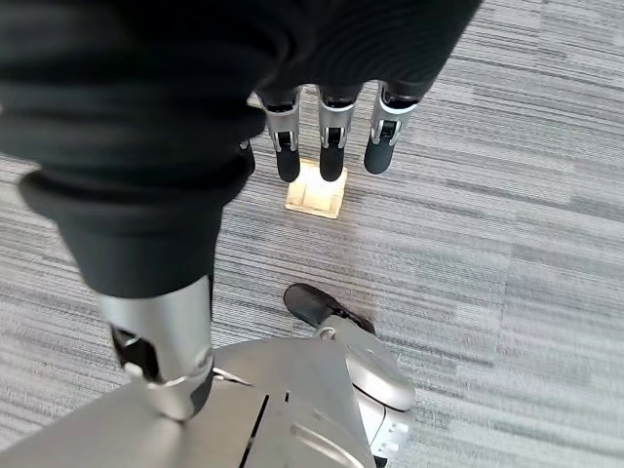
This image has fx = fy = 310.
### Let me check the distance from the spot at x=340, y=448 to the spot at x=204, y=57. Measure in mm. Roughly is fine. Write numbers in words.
One hundred forty-one millimetres.

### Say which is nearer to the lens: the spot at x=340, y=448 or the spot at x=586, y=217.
The spot at x=340, y=448.

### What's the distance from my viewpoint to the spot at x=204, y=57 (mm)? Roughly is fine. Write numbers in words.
Forty-eight millimetres.

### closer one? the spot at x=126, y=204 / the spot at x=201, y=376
The spot at x=126, y=204.

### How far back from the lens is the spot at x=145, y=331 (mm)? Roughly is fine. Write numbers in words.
Sixty-seven millimetres.

